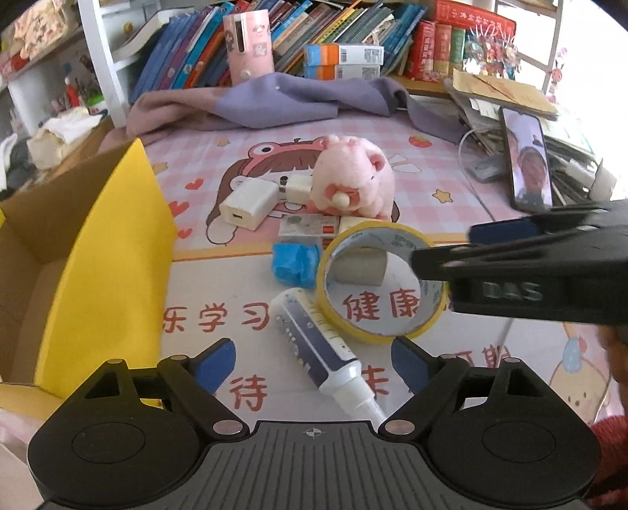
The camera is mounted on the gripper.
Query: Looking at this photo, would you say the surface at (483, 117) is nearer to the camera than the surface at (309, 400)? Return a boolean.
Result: False
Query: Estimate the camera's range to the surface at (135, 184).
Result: 19.7 cm
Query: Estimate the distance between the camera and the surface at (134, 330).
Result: 17.4 cm
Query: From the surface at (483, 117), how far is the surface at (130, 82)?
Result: 70.8 cm
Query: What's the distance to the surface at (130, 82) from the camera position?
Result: 46.2 cm
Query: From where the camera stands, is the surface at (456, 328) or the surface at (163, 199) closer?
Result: The surface at (456, 328)
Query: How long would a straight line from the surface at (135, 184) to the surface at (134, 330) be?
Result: 11.6 cm
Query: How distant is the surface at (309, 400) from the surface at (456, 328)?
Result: 12.9 cm
